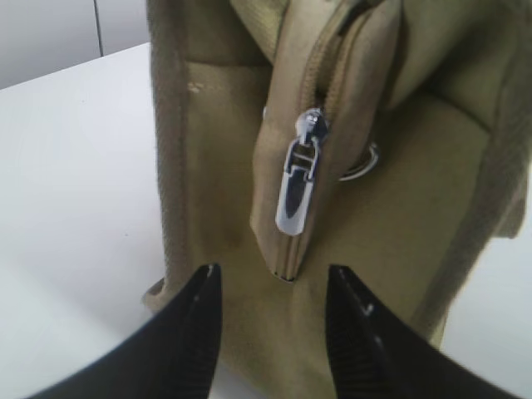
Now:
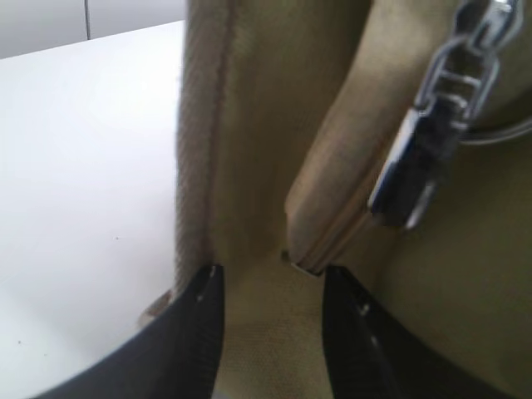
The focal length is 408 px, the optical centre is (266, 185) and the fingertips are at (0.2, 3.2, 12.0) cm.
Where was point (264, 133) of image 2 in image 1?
[218, 168]
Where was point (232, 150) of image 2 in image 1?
[196, 181]
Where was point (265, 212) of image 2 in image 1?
[227, 219]
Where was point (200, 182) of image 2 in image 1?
[177, 207]
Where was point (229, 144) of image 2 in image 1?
[193, 178]
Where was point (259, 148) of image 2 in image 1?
[216, 178]
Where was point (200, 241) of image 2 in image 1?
[182, 247]
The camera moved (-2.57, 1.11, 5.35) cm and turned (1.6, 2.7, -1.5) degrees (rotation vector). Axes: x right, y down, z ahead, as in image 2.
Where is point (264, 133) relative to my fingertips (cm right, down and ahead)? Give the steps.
Same point in image 1: (218, 168)
Lens distortion: small
Corrected for the turn = (218, 168) rotated by (-1.6, -2.7, 1.5) degrees = (199, 178)
Shift in x = 199 − 264 = -65 px
Pixels from centre = 199 − 266 = -67 px
Depth = (focal length × move right − pixels from centre × move ahead) ÷ shift = (408 × (-2.57) − (-67) × 5.35) ÷ (-65) = (-1048.56 − (-358.45)) ÷ (-65) = -690.11 ÷ (-65) = 10.6 cm
Right of the camera = (x − centre x) × depth ÷ focal length = (264 − 266) × 10.6 ÷ 408 = -0.1 cm
Down from the camera = (y − centre y) × depth ÷ focal length = (133 − 185) × 10.6 ÷ 408 = -1.4 cm
From the fingertips = (right, down, depth) − fingertips = (-0.1, -1.4, 10.6) − (0.2, 3.2, 12.0) = (-0.3, -4.6, -1.4) cm
Between the fingers? no
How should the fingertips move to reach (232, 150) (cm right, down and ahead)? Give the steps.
Same point in image 1: (196, 181)
Lens distortion: small
Corrected for the turn = (196, 181) rotated by (-1.6, -2.7, 1.5) degrees = (176, 190)
Shift in x = 176 − 232 = -56 px
Pixels from centre = 176 − 266 = -90 px
Depth = (focal length × move right − pixels from centre × move ahead) ÷ shift = (408 × (-2.57) − (-90) × 5.35) ÷ (-56) = (-1048.56 − (-481.5)) ÷ (-56) = -567.06 ÷ (-56) = 10.1 cm
Right of the camera = (x − centre x) × depth ÷ focal length = (232 − 266) × 10.1 ÷ 408 = -0.8 cm
Down from the camera = (y − centre y) × depth ÷ focal length = (150 − 185) × 10.1 ÷ 408 = -0.9 cm
From the fingertips = (right, down, depth) − fingertips = (-0.8, -0.9, 10.1) − (0.2, 3.2, 12.0) = (-1.0, -4.1, -1.9) cm
Between the fingers? no
